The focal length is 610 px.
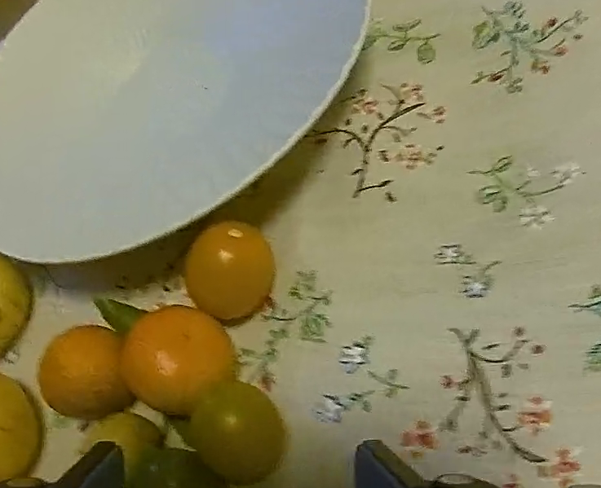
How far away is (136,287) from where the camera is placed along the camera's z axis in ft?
0.80

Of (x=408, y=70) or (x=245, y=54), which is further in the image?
(x=245, y=54)

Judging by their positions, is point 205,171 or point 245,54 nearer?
point 205,171

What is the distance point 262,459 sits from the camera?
6.83 inches

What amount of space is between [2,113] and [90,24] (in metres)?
0.07

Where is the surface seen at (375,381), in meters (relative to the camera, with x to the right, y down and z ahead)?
(0.024, 0.042, 0.185)

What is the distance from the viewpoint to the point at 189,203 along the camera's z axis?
204 mm

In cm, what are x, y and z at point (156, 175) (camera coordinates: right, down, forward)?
(-5.9, -2.9, 24.4)

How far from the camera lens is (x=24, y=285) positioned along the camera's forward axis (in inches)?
9.84

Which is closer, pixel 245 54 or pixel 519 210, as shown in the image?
pixel 519 210

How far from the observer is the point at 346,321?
197 mm

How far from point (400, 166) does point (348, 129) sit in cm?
2.7

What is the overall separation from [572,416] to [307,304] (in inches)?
3.74

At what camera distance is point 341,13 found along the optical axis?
227mm

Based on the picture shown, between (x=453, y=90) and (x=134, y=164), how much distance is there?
139mm

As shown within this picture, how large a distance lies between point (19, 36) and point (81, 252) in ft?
0.56

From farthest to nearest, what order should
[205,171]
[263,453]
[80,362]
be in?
[205,171], [80,362], [263,453]

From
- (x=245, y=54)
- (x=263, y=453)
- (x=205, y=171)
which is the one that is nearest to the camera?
(x=263, y=453)

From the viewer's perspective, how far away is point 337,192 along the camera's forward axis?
0.22 meters

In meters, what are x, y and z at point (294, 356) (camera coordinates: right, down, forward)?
(-0.002, 0.037, 0.198)

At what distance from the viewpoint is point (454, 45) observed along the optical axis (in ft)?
0.79

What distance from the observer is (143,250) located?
0.25 meters

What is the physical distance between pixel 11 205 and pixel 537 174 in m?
0.21
